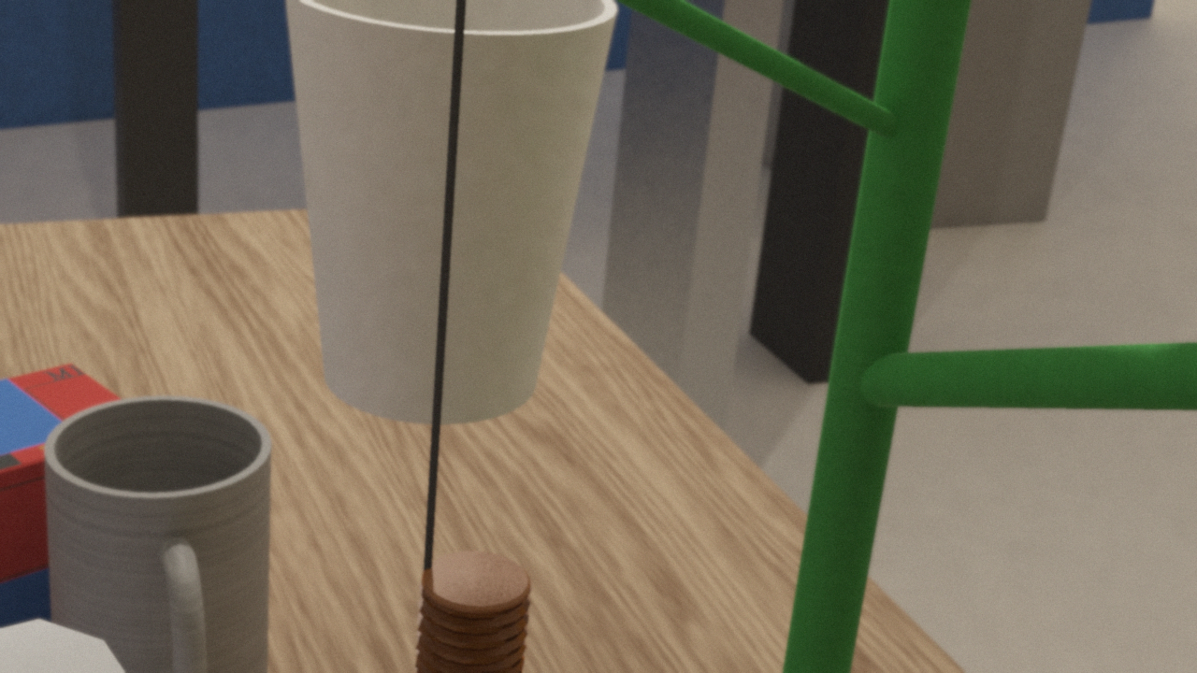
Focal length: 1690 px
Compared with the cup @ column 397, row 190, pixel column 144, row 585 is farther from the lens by 11 cm.
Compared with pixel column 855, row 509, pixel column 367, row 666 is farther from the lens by 24 cm.
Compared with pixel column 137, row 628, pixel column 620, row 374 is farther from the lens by 34 cm.
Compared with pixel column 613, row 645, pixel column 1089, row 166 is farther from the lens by 300 cm.
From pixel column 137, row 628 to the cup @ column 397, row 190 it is 20 cm.
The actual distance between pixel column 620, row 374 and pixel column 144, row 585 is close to 39 cm.
